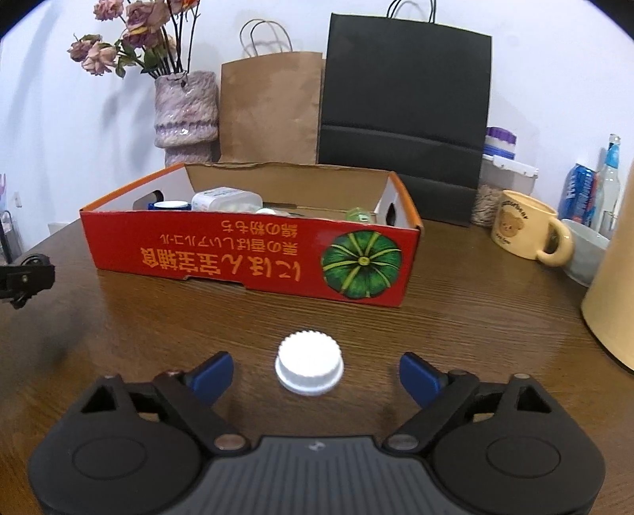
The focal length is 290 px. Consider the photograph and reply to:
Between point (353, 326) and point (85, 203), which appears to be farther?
point (85, 203)

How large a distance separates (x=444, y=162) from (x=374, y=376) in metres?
0.358

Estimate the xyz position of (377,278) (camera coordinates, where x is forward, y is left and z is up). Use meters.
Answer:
(0.223, -0.045, 0.006)

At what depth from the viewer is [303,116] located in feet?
1.459

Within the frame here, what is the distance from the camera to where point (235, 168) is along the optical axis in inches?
16.26

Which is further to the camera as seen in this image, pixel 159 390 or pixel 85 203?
pixel 85 203

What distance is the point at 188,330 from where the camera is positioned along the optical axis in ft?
0.662

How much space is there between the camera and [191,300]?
232 millimetres

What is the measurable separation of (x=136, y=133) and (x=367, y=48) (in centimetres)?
61.0

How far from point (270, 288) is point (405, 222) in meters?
0.126

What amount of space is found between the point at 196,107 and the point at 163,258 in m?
0.369

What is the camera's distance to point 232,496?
0.040 meters

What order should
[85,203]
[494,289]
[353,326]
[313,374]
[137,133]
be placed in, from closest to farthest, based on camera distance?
[313,374] < [353,326] < [494,289] < [137,133] < [85,203]

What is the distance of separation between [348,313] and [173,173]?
1.150ft

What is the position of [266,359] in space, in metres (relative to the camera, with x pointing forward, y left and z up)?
(0.185, 0.034, -0.047)

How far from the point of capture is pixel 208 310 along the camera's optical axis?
0.223 metres

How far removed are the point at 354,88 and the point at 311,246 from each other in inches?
12.30

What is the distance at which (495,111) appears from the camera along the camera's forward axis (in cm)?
40.7

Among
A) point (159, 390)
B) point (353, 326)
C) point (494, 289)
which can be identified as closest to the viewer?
point (159, 390)

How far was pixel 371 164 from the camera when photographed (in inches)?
16.57

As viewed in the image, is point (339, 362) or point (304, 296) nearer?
point (339, 362)

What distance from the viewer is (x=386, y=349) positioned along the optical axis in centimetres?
19.9

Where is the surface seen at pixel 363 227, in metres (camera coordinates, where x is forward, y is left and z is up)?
(0.201, -0.031, 0.041)
